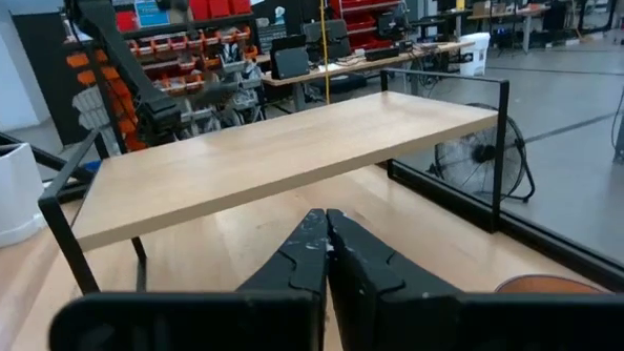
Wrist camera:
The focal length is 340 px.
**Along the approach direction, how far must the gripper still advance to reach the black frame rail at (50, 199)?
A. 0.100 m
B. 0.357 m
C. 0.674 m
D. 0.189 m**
A

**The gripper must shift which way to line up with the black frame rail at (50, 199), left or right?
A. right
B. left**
B

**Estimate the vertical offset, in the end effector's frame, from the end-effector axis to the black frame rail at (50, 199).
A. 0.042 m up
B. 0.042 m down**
B

